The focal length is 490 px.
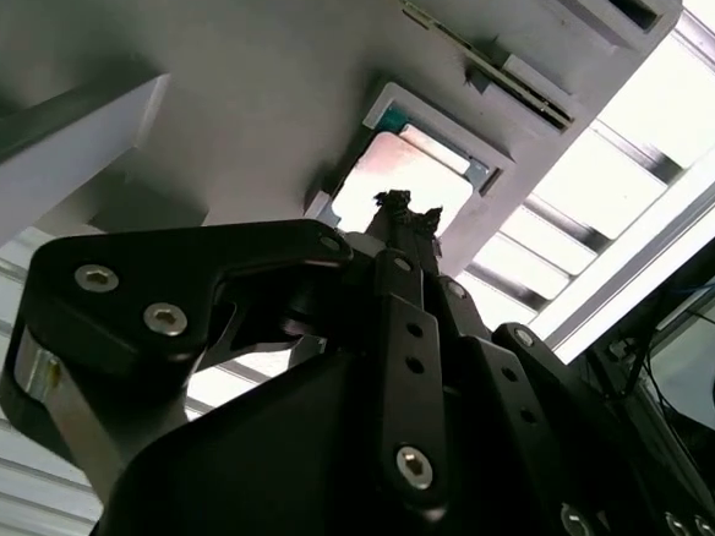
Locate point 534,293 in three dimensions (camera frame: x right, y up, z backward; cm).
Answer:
(8.6, -1.2, -23.6)

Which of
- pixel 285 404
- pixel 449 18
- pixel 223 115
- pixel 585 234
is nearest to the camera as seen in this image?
pixel 285 404

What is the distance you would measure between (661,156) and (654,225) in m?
0.033

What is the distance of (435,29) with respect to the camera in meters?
0.148

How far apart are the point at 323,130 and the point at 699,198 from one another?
163 mm

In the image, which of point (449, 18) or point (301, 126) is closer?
point (449, 18)

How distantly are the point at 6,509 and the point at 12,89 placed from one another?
1.023ft

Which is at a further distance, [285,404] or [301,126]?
[301,126]

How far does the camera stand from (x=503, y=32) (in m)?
0.164

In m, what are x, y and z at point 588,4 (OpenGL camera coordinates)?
(0.067, 0.076, -0.138)

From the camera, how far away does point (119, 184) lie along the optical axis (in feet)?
0.656

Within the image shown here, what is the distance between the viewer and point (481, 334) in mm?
115

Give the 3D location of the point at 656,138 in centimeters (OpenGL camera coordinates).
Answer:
(12.0, 5.2, -19.1)

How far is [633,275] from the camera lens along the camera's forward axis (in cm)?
22.7

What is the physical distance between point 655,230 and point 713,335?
1162 mm

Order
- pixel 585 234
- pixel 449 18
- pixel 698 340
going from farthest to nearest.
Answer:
pixel 698 340 → pixel 585 234 → pixel 449 18

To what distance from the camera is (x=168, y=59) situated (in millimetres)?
173

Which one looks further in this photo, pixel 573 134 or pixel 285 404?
pixel 573 134

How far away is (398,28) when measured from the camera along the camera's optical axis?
0.542 ft

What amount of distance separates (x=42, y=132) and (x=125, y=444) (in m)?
0.086

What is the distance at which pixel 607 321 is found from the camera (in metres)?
0.241

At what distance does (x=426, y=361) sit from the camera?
0.086 metres
